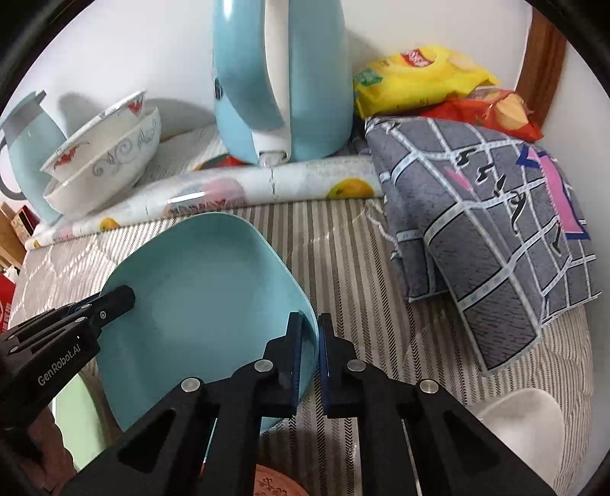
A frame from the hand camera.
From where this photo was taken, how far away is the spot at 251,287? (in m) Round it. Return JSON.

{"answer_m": 0.15}

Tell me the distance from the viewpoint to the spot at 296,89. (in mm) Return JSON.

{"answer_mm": 146}

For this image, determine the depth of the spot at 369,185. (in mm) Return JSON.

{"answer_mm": 175}

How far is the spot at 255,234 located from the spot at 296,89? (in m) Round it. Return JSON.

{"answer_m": 0.12}

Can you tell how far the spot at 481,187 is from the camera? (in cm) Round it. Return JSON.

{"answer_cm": 13}

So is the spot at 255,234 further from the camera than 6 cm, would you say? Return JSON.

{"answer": true}

